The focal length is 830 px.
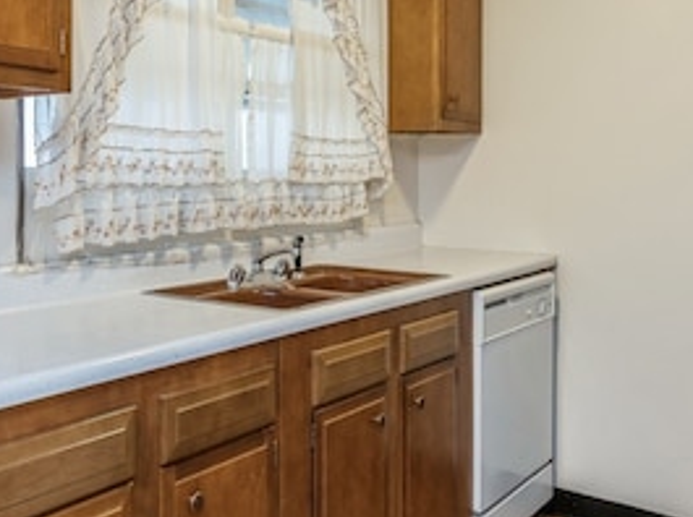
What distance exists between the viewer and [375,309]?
7.01 feet

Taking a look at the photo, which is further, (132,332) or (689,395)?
(689,395)

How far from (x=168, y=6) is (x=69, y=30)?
22.8 inches

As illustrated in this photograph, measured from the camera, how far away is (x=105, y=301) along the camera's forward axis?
2.08m

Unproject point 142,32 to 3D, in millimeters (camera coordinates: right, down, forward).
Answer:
(-527, -585, 2080)

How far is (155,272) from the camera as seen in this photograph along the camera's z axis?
2.31m

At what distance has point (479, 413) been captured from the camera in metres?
2.65

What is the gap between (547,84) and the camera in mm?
3145

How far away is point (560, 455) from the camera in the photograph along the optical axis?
3.24 metres

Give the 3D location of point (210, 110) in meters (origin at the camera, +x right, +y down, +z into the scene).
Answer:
(-0.39, -0.43, 2.34)

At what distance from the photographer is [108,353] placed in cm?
148

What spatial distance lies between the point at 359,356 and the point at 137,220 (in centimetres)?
67

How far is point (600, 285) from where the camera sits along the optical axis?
309cm

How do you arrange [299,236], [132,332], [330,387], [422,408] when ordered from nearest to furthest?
1. [132,332]
2. [330,387]
3. [422,408]
4. [299,236]

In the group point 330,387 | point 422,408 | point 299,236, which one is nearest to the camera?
point 330,387

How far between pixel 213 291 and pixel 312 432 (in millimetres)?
558

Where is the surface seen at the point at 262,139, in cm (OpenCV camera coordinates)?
(-27, -38, 260)

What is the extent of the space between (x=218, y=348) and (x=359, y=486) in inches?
26.8

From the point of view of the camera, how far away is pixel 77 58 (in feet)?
6.46

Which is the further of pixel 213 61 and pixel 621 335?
pixel 621 335

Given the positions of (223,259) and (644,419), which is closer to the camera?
(223,259)

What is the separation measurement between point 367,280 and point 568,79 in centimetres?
115

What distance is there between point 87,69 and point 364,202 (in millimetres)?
1281
